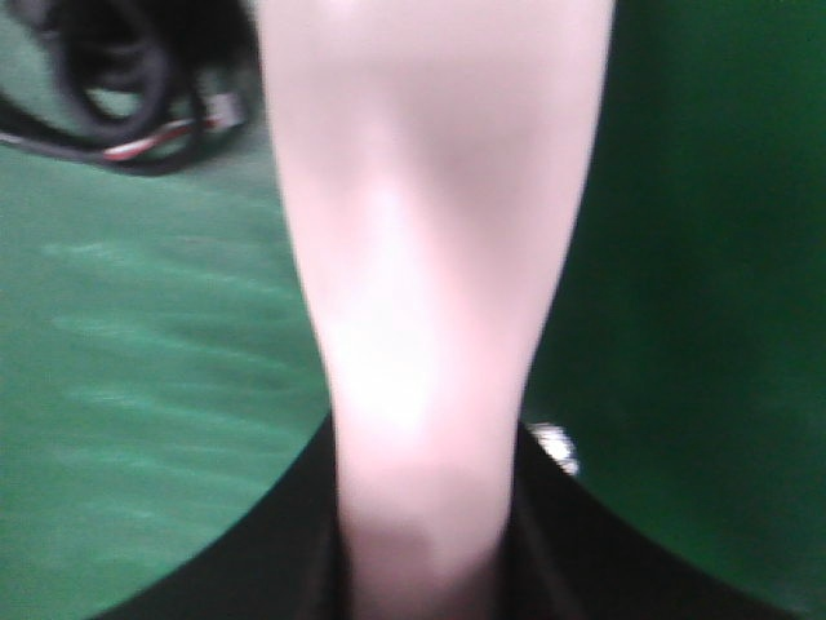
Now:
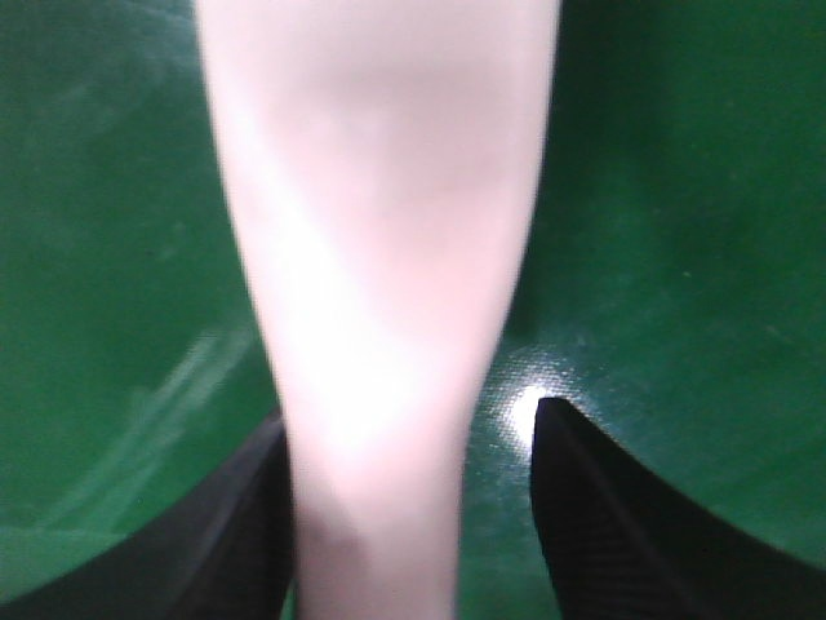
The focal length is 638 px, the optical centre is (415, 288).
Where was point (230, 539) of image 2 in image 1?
on the gripper
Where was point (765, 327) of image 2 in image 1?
out of view
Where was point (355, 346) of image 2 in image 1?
out of view
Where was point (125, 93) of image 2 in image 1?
[731, 261]
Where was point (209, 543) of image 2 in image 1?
on the gripper
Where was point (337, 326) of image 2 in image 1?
out of view
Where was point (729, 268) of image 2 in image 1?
out of view
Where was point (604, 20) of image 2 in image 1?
out of view
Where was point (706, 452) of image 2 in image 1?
out of view
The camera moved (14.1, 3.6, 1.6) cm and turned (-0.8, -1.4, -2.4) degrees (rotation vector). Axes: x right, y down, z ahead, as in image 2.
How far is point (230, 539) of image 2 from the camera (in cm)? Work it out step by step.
Match in image 1: it moves with the camera, so can't triangulate
Depth ≈ 7.7 cm
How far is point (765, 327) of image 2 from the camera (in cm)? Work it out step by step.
Match in image 1: out of view, so can't triangulate
Depth ≈ 15.1 cm
